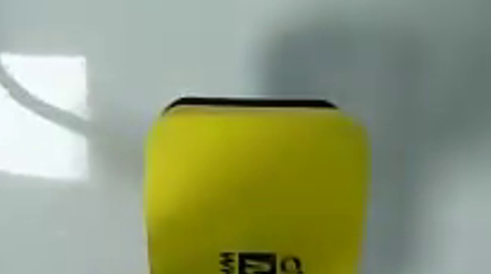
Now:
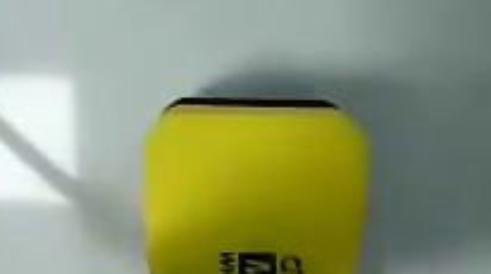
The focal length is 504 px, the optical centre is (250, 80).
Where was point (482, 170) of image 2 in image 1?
out of view
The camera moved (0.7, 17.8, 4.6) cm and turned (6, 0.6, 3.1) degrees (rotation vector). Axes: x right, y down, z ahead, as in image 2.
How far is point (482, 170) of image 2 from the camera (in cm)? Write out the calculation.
Match in image 1: out of view, so can't triangulate
Depth by eye ~ 14.5 cm
